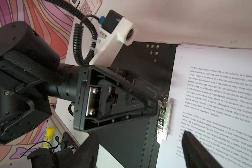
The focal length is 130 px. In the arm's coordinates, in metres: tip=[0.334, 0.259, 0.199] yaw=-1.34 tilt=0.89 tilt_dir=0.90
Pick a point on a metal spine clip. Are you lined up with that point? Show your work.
Metal spine clip: at (166, 118)
Where the gripper would land if lowered vertically: (196, 111)
Offset right in the image ≈ -0.064 m
Offset up in the image ≈ -0.020 m
Image right, in the arm's axes = (cos(yaw), sin(yaw)) = (cos(-1.34), sin(-1.34)) = (0.229, -0.973)
Image up, in the arm's axes = (-sin(yaw), cos(yaw)) = (0.973, 0.229)
Move = offset right · image right + offset up · image up = -0.064 · (0.229, -0.973) + (-0.020) · (0.973, 0.229) = (-0.034, 0.058) m
Target = tip + move = (0.334, 0.259) + (-0.034, 0.058) = (0.300, 0.317) m
Length of the move = √((-0.034)² + 0.058²) = 0.067 m
Lined up (within 0.02 m)? 0.067 ≥ 0.02, so no
